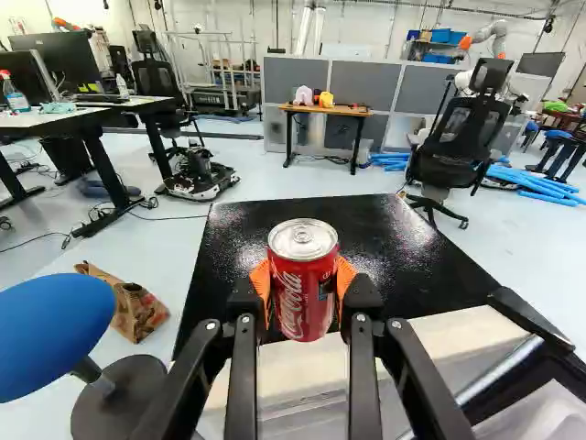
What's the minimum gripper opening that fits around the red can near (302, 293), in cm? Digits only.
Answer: 4.5
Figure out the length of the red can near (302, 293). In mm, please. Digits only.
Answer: 110
